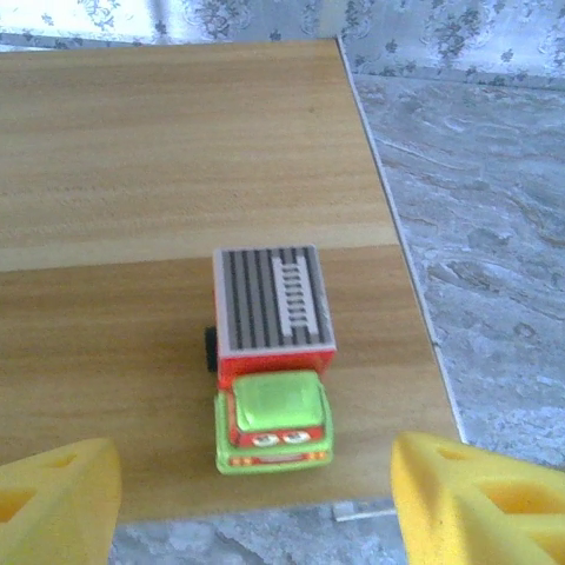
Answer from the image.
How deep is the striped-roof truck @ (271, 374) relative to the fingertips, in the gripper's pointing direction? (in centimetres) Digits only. 1.8
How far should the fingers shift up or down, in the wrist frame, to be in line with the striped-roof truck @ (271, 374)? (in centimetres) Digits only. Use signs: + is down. -0.7
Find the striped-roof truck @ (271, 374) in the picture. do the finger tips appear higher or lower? lower
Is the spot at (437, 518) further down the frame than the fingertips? yes
